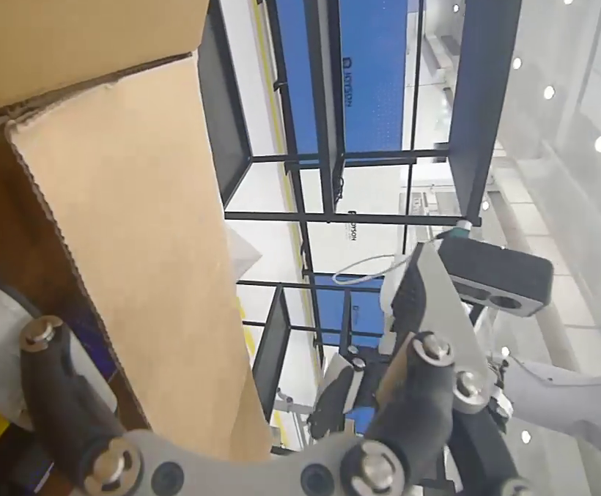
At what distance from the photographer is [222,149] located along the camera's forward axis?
1.08 meters

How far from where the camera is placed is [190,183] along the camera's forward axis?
0.16 meters

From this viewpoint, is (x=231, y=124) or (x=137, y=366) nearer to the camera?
(x=137, y=366)

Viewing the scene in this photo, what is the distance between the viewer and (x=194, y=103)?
0.552 ft

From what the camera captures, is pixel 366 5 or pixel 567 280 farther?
pixel 567 280

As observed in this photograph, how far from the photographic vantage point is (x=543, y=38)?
6.00 meters

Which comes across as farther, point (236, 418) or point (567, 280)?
point (567, 280)

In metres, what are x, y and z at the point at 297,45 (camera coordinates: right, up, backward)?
(-0.010, 1.543, -2.607)

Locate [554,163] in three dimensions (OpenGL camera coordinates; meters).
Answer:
(4.240, 1.415, -6.308)

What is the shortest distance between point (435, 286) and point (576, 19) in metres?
7.51

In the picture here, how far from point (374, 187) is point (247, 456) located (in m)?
3.48

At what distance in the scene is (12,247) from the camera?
21.7cm

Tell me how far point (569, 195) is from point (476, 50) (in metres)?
6.35

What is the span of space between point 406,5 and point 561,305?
4763 mm

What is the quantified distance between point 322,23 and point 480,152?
1.459 feet

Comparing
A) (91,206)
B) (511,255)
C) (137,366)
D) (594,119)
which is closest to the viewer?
(91,206)

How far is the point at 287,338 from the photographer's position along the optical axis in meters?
1.84

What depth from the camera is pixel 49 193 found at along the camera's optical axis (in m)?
0.08

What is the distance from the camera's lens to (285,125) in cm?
310.7

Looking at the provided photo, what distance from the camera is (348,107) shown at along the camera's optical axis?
2.82m

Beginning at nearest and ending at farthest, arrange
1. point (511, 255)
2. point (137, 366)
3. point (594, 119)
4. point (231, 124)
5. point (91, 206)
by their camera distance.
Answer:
point (91, 206) < point (137, 366) < point (511, 255) < point (231, 124) < point (594, 119)

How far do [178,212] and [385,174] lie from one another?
3.55m

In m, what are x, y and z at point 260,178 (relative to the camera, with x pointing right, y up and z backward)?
(-0.337, 0.592, -2.962)
